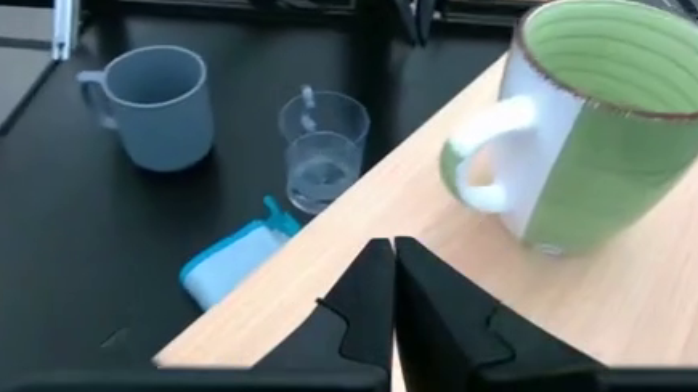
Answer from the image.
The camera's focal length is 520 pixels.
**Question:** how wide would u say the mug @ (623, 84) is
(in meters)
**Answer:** 0.078

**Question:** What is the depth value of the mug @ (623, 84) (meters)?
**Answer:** 0.250

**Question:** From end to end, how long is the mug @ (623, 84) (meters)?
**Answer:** 0.120

